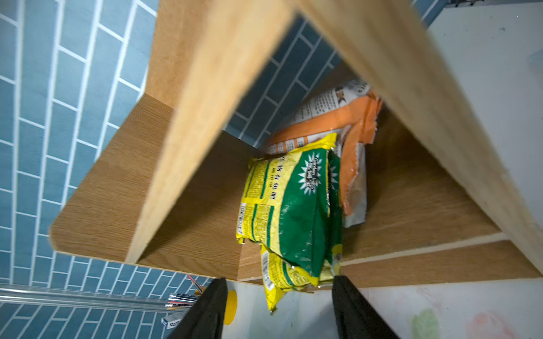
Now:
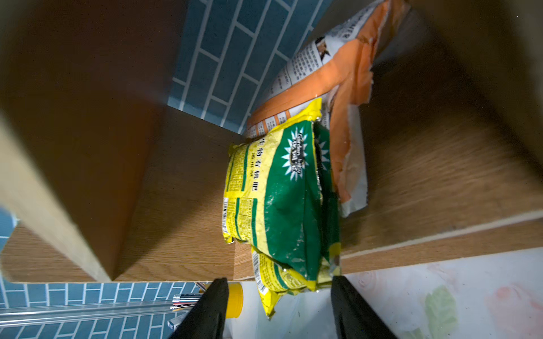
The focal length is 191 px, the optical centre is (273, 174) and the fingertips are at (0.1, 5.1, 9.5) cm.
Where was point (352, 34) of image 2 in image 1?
[364, 91]
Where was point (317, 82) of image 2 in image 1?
[333, 119]
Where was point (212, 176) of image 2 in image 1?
[229, 182]
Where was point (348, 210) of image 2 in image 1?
[349, 222]
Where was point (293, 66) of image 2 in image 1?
[314, 103]
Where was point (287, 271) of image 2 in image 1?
[294, 268]
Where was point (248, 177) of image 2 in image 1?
[267, 187]
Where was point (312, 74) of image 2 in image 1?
[330, 112]
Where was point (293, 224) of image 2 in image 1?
[304, 230]
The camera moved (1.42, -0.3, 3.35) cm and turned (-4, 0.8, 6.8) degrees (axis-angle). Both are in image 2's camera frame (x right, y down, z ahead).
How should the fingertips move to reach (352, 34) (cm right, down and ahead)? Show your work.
Match in image 1: (364, 91)
Lens distortion: small, but non-square pixels can throw off triangulation
Depth by eye ≈ 11.4 cm
Right of the camera ≈ 4.7 cm
Down from the camera ≈ -7.8 cm
Offset = (right, down, depth) - fingertips = (4.7, -7.8, 11.4) - (0.1, 5.1, 9.5) = (4.6, -12.9, 1.9) cm
Would closing now pinch that exact spot? no
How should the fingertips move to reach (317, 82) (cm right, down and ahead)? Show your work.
Match in image 1: (333, 119)
Lens distortion: small, but non-square pixels can throw off triangulation
Depth by eye ≈ 13.8 cm
Right of the camera ≈ 3.2 cm
Down from the camera ≈ -6.2 cm
Offset = (right, down, depth) - fingertips = (3.2, -6.2, 13.8) - (0.1, 5.1, 9.5) = (3.1, -11.3, 4.3) cm
Would closing now pinch that exact spot? no
